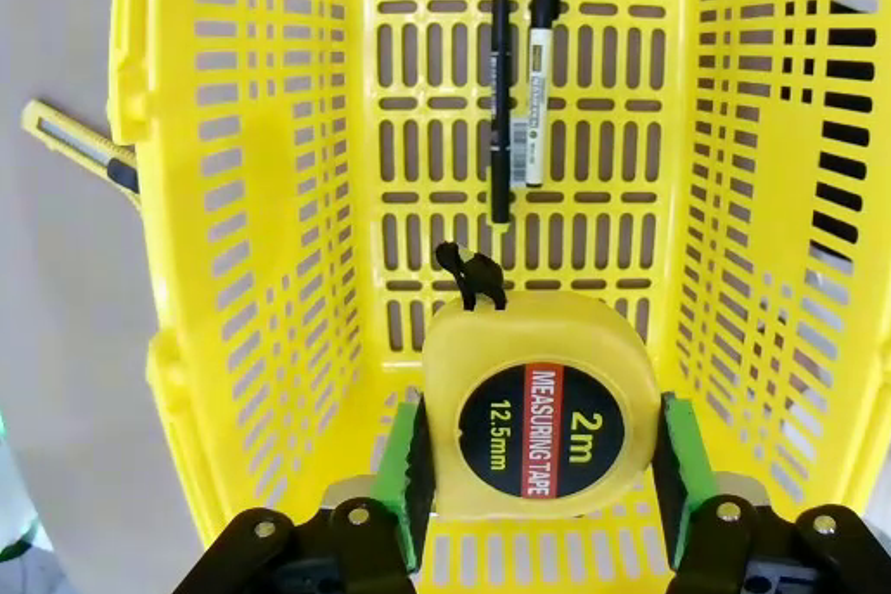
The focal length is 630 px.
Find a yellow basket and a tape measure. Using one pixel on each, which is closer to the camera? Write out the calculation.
Yellow basket: at (756, 82), depth ≈ 27.1 cm
Tape measure: at (542, 393), depth ≈ 12.6 cm
Compare the depths: 12.6 < 27.1
Closer: tape measure
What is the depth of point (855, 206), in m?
0.214
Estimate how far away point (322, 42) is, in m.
0.281
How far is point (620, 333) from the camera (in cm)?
12.8
